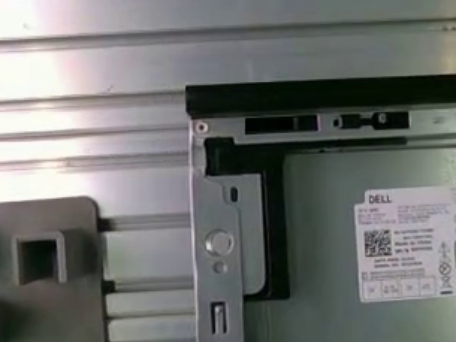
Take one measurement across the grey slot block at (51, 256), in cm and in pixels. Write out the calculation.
Physical span ≈ 4.4 cm
Edges: (14, 258), (86, 255)
Apparent span = √((86 − 14)² + (258 − 255)²) = 72 px
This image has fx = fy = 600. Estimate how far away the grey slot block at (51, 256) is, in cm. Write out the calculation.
Depth = focal length × physical span ÷ apparent span = 600 × 4.4 ÷ 72 = 36.7 cm
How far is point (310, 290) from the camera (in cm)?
22.4
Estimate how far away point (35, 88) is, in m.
0.381
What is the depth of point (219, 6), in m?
0.385
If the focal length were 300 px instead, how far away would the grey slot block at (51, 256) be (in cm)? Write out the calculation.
Depth = focal length × physical span ÷ apparent span = 300 × 4.4 ÷ 72 = 18.3 cm
